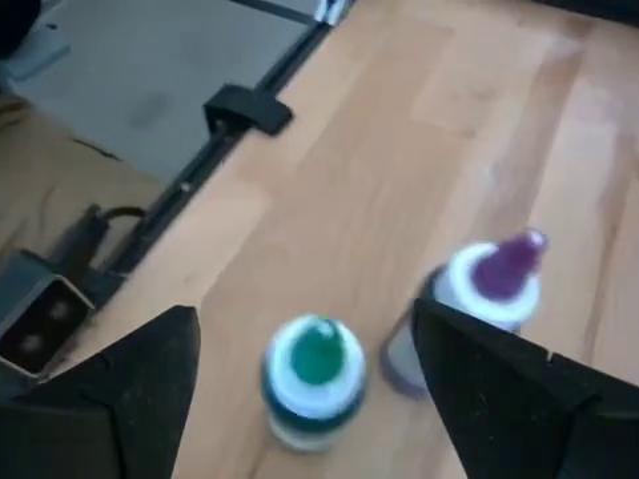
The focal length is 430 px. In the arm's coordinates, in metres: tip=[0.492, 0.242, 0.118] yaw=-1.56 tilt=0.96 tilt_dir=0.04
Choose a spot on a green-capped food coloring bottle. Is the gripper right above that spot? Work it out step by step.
Green-capped food coloring bottle: pixel (312, 373)
Where the gripper would land: (311, 317)
Error right in the picture ≈ 0.000 m
Error up in the picture ≈ -0.011 m
Picture right, in the arm's axes = (cos(yaw), sin(yaw)) = (cos(-1.56), sin(-1.56)) = (0.011, -1.000)
Picture up, in the arm's axes = (-sin(yaw), cos(yaw)) = (1.000, 0.011)
Move = error right × picture right + error up × picture up = 0.000 × (0.011, -1.000) + (-0.011) × (1.000, 0.011) = (-0.011, 0.000) m
New position = tip + move = (0.492, 0.242) + (-0.011, 0.000) = (0.481, 0.242) m
Length of the move = √((-0.011)² + 0.000²) = 0.011 m
Lined up (within 0.02 m)? 0.011 < 0.02, so yes
